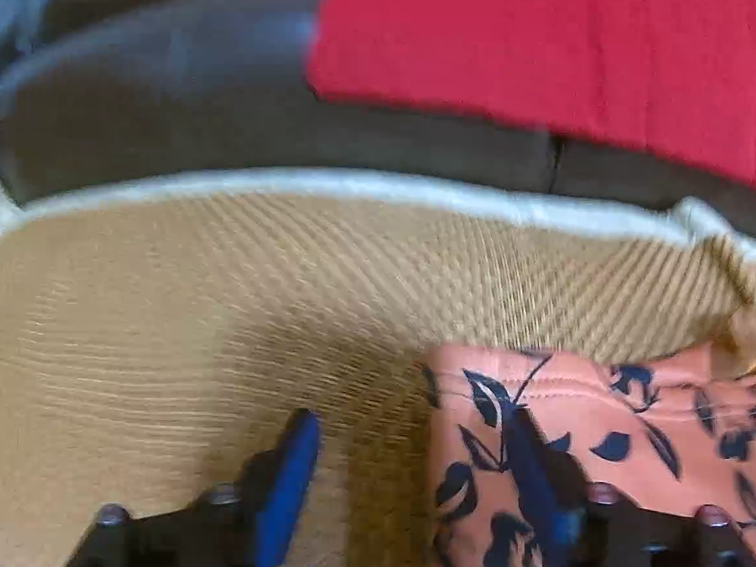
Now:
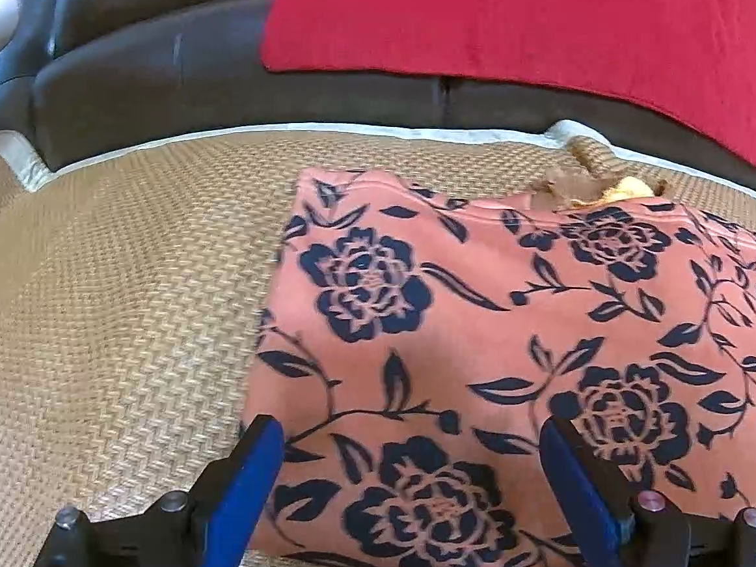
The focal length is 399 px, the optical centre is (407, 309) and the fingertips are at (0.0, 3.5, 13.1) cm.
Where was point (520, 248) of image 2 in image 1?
[721, 463]
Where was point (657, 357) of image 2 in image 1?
out of view
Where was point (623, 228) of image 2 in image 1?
out of view
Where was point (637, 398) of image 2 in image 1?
out of view
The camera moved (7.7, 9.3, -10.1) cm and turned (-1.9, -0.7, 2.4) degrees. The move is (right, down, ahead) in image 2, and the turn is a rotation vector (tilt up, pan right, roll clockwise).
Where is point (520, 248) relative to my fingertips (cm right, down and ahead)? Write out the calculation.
Same point in image 1: (721, 463)
Lens distortion: too large to triangulate
Estimated depth ≈ 22.6 cm
Right of the camera ≈ 6.6 cm
Down from the camera ≈ -3.6 cm
From the fingertips = (right, down, depth) - fingertips = (6.6, -3.6, 22.6) - (0.0, 3.5, 13.1) = (6.6, -7.1, 9.5) cm
If I closed now, would that point be between the fingertips? no
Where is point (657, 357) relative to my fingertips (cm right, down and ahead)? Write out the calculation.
Same point in image 1: out of view, so can't triangulate
Estimated depth ≈ 16.7 cm
Right of the camera ≈ 12.3 cm
Down from the camera ≈ 2.4 cm
From the fingertips = (right, down, depth) - fingertips = (12.3, 2.4, 16.7) - (0.0, 3.5, 13.1) = (12.3, -1.1, 3.6) cm
If I closed now, would that point be between the fingertips? no
